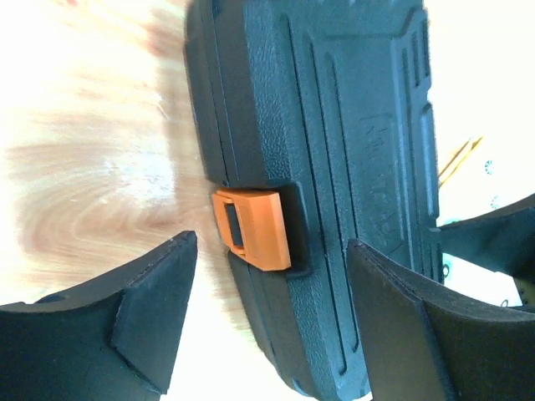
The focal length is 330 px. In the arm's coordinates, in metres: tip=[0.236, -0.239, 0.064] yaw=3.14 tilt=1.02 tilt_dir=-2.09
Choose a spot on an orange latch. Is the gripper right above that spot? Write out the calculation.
Orange latch: at (249, 219)
Spot straight below the gripper: (269, 243)
Offset right in the picture: about -0.007 m
Offset up in the picture: about 0.010 m
Picture right, in the arm's axes = (cos(yaw), sin(yaw)) = (cos(3.14), sin(3.14)) = (-1.000, 0.002)
Picture up, in the arm's axes = (-sin(yaw), cos(yaw)) = (-0.002, -1.000)
Move = offset right * picture right + offset up * picture up = -0.007 * (-1.000, 0.002) + 0.010 * (-0.002, -1.000) = (0.007, -0.010) m
Target = tip + move = (0.236, -0.239) + (0.007, -0.010) = (0.243, -0.249) m
Distance to move = sqrt(0.007^2 + (-0.010)^2) = 0.012 m
Lined up (within 0.02 m)? 0.012 < 0.02, so yes
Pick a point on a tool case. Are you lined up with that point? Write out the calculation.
Tool case: at (313, 110)
Spot straight below the gripper: (269, 243)
Offset right in the picture: about 0.010 m
Offset up in the picture: about 0.059 m
Picture right, in the arm's axes = (cos(yaw), sin(yaw)) = (cos(3.14), sin(3.14)) = (-1.000, 0.002)
Picture up, in the arm's axes = (-sin(yaw), cos(yaw)) = (-0.002, -1.000)
Move = offset right * picture right + offset up * picture up = 0.010 * (-1.000, 0.002) + 0.059 * (-0.002, -1.000) = (-0.010, -0.059) m
Target = tip + move = (0.236, -0.239) + (-0.010, -0.059) = (0.226, -0.298) m
Distance to move = sqrt((-0.010)^2 + (-0.059)^2) = 0.060 m
Lined up (within 0.02 m)? 0.060 >= 0.02, so no
